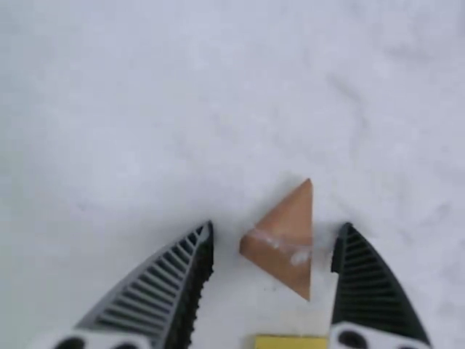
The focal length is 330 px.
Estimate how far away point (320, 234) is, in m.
0.119
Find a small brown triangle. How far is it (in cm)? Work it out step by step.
Position in the image: (283, 240)
Edges: (241, 238), (312, 239)
Size in pixels = √((312 - 241)² + (239 - 238)²) = 71 px
Real size ≈ 2.6 cm
Distance from the camera = focal length · real size / size in pixels = 330 · 2.6 / 71 = 12.1 cm
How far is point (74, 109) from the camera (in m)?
0.098
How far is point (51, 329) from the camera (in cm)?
13.8
